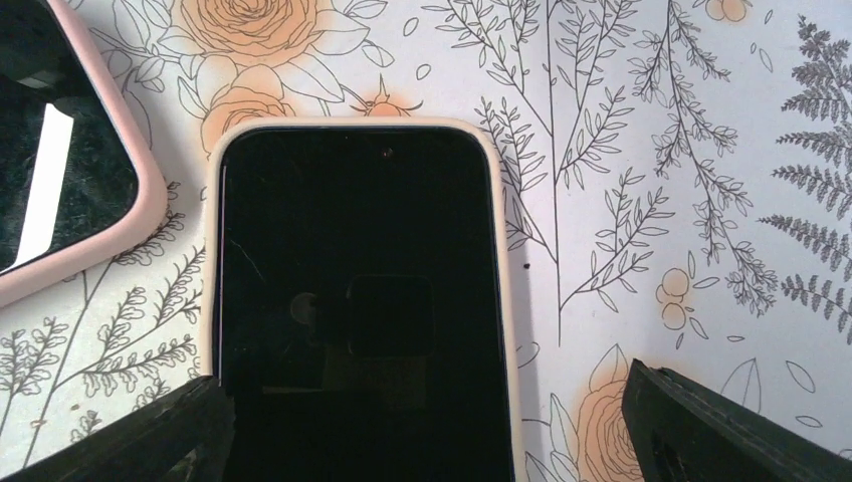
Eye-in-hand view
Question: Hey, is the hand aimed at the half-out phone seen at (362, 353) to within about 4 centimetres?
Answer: yes

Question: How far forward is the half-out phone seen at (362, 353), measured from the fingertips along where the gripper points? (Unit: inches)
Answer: 0.6 inches forward.

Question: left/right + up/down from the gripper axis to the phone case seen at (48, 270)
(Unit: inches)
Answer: You'd move 3.6 inches left and 0.9 inches up.

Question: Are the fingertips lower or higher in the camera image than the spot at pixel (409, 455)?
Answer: In the camera image, the fingertips appear higher than the spot at pixel (409, 455).

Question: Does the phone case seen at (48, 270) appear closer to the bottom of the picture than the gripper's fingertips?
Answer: No.

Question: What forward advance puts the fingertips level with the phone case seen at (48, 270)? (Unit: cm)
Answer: Still 1.3 centimetres.

